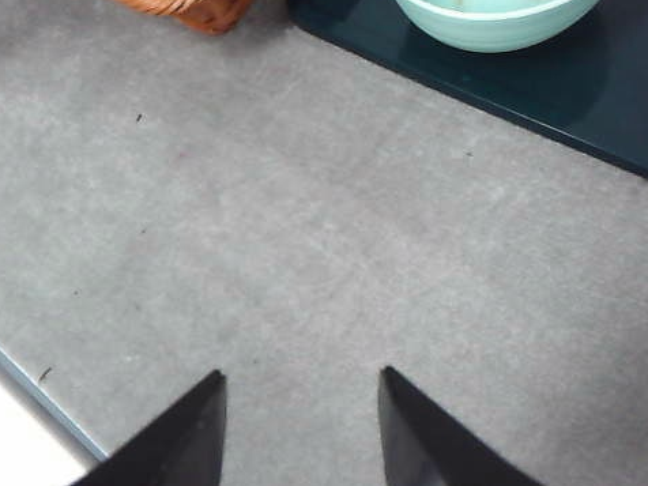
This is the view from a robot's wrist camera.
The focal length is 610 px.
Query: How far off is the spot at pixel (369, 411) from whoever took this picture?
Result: Around 27.7 cm.
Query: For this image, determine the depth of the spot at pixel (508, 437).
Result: 26.1 cm or so.
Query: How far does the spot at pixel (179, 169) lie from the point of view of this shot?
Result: Close to 34.9 cm.
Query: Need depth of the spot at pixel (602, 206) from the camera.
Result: Roughly 28.6 cm from the viewpoint.
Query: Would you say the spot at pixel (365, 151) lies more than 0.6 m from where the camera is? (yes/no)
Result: No.
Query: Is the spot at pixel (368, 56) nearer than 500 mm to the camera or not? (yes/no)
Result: Yes.
